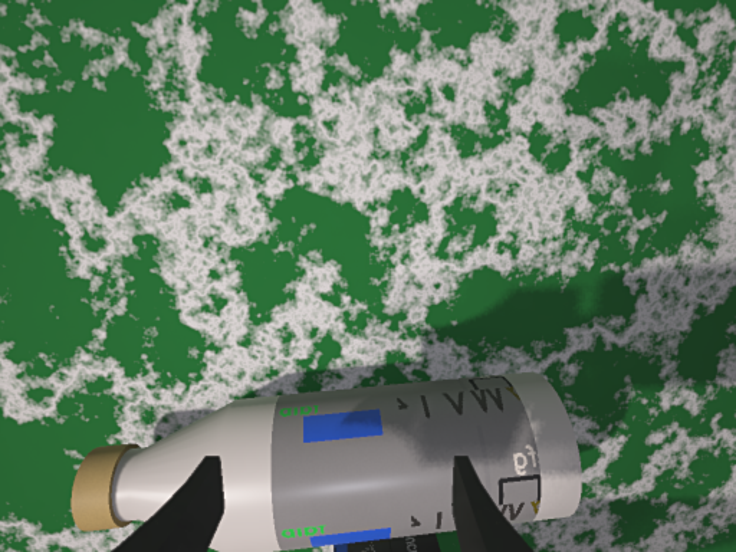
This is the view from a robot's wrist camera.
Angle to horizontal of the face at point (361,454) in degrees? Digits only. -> 39
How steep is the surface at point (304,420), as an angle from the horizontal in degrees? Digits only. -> 69
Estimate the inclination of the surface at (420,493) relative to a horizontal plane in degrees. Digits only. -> 9
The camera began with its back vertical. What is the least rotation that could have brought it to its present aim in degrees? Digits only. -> 77
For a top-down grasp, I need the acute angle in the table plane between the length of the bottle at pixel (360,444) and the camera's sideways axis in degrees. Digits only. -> 3
